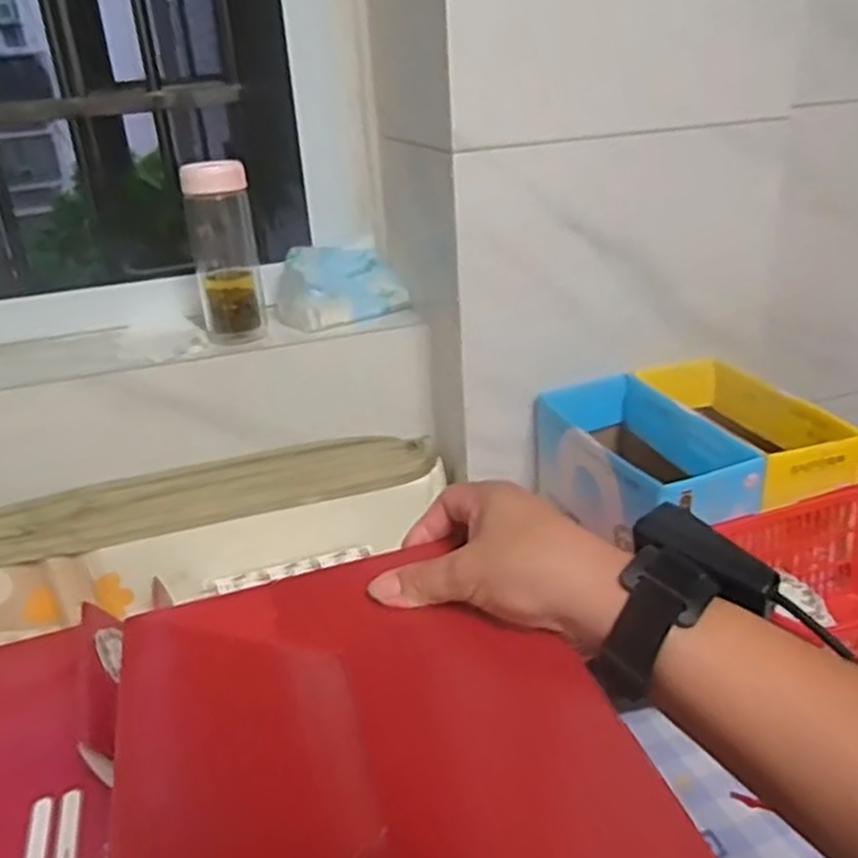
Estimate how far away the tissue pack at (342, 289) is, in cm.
89.2
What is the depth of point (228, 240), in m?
0.818
